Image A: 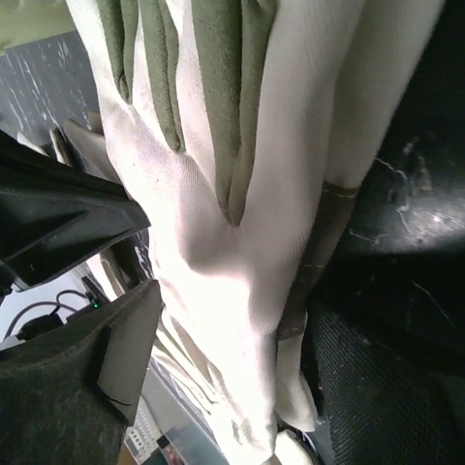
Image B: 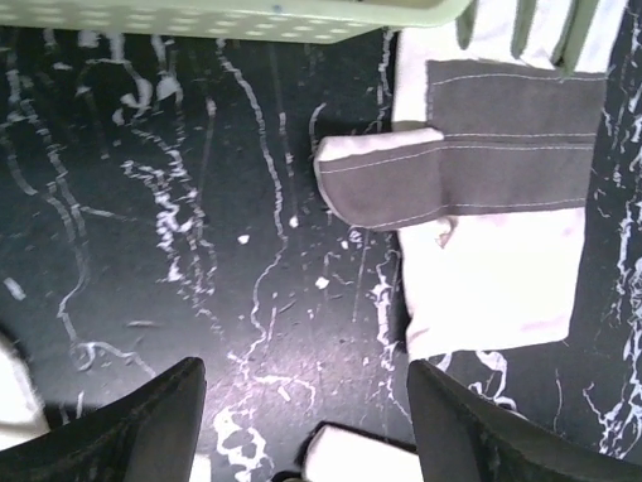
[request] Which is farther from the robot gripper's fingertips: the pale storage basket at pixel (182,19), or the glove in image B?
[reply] the glove
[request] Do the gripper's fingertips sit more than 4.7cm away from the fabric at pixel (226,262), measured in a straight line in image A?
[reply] no
